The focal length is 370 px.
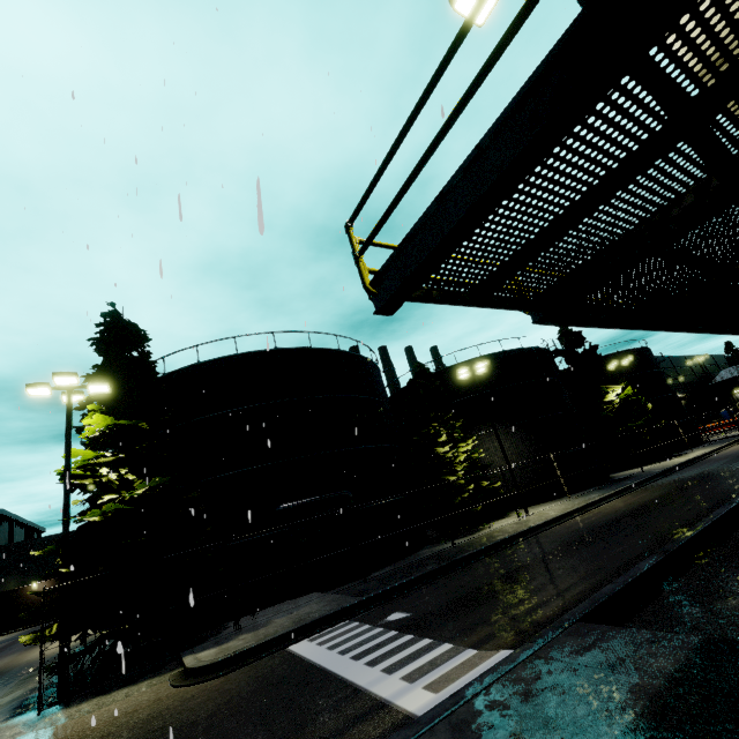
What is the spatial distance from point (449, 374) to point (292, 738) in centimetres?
2771

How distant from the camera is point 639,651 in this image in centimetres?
497

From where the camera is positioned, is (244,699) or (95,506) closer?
(244,699)

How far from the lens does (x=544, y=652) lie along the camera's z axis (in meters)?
5.62

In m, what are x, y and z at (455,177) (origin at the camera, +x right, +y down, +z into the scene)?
(0.73, -1.62, 3.12)

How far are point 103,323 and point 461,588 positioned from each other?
18.6 m

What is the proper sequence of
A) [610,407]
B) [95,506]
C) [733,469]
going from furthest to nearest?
[610,407] > [733,469] > [95,506]

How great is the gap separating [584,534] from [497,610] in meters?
7.48

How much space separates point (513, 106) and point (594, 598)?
8.33 meters

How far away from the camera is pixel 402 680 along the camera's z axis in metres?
6.60

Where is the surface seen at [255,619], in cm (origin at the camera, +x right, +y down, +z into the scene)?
(-425, 934, 1380)

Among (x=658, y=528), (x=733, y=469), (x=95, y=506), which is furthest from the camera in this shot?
(x=733, y=469)

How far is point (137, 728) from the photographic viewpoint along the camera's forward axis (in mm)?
7723

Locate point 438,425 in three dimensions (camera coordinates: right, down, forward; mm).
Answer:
(4759, 3879, 25594)

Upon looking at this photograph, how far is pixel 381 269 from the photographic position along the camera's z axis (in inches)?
161

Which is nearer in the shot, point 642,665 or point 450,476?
point 642,665

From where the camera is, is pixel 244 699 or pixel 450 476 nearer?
pixel 244 699

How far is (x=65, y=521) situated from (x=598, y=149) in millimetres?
16874

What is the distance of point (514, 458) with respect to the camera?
2858 cm

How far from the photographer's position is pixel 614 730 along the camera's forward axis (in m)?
3.74

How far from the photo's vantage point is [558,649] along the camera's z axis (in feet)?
18.4

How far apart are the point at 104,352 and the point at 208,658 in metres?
13.9

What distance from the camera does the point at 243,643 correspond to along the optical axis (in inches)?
430
